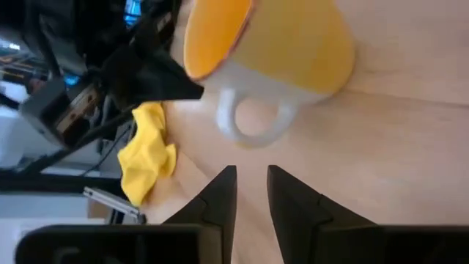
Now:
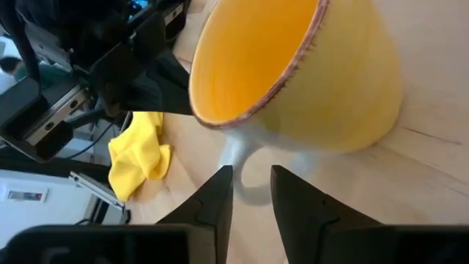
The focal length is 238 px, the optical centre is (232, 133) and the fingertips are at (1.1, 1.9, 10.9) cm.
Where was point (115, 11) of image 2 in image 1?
[117, 20]
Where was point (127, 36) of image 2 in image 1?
[128, 41]
